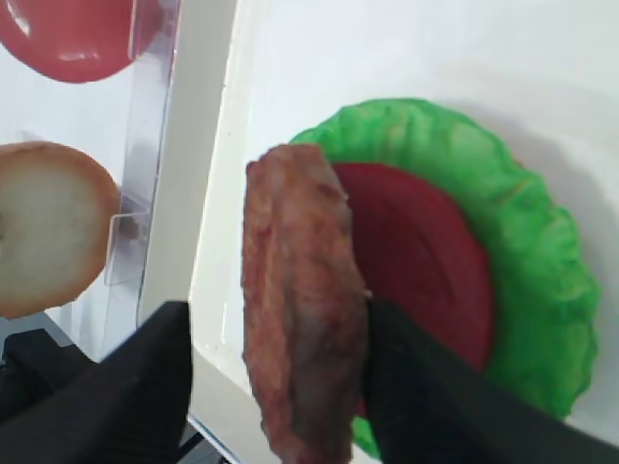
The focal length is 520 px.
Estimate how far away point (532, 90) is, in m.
0.156
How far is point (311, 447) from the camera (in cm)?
11.4
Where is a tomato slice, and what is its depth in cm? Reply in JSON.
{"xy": [419, 257], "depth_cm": 15.1}
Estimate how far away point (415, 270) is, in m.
0.153
